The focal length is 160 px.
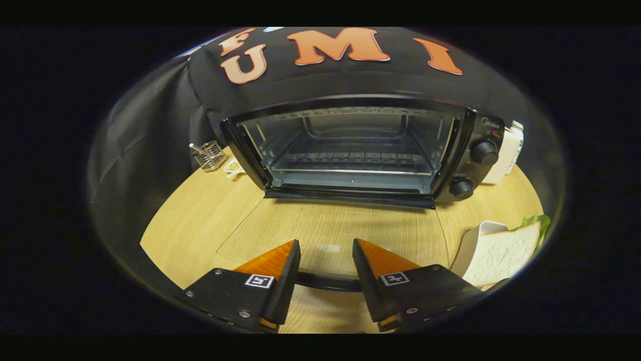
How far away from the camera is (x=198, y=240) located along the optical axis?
246 mm

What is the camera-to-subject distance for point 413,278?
6.6cm

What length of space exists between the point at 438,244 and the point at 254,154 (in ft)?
1.049

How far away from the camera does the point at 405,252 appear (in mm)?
181

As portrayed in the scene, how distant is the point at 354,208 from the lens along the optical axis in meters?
0.257

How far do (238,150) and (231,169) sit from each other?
0.276 meters

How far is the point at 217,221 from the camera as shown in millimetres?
284

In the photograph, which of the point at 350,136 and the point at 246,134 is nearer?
the point at 246,134

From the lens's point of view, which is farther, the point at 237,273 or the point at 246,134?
the point at 246,134

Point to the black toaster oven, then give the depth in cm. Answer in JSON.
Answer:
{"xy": [350, 146], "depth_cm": 35.1}

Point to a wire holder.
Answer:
(211,155)

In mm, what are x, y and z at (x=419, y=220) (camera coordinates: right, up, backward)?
(142, -58, -212)

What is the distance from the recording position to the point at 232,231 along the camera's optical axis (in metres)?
0.258

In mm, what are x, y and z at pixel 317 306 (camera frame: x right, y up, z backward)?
(-9, -163, -145)

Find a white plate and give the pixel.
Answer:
(473, 240)

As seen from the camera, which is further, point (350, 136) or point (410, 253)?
point (350, 136)

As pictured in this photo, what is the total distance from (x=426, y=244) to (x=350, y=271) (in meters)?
0.112

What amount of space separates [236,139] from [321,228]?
0.649 feet

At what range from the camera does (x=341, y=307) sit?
0.141 metres

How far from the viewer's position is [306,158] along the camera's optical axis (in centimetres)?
33.7

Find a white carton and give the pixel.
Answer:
[511,148]
